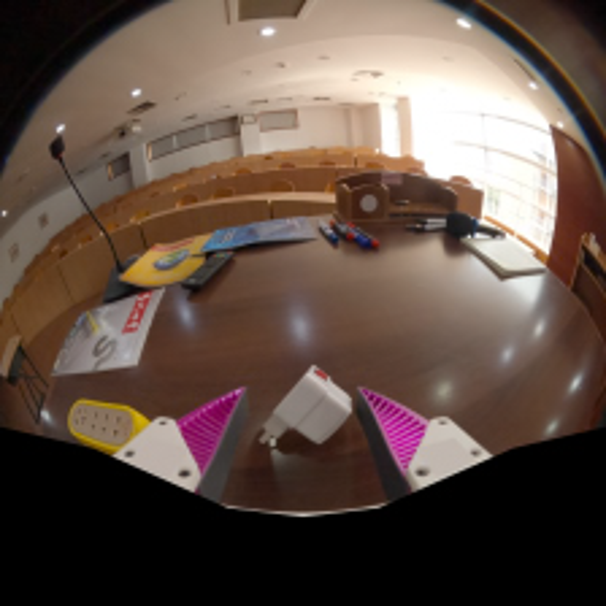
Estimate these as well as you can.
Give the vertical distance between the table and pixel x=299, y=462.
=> 0.000 m
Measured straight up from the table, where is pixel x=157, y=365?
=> 0.000 m
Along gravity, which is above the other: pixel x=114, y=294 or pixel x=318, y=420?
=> pixel x=318, y=420
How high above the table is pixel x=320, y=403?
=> 0.063 m
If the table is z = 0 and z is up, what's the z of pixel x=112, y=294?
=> 0.019 m
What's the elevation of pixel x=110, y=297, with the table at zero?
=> 0.017 m
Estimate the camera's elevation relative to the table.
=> 0.208 m
